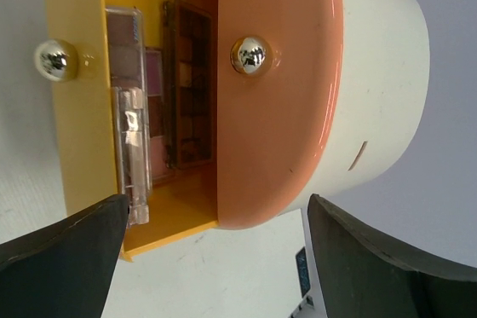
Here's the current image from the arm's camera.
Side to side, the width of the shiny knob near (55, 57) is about 0.022m.
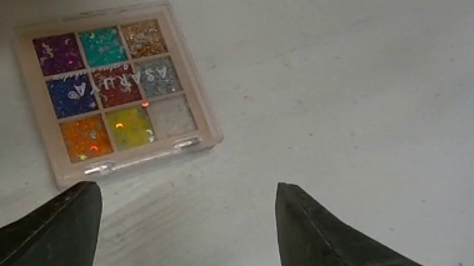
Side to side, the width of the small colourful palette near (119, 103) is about 0.072m.
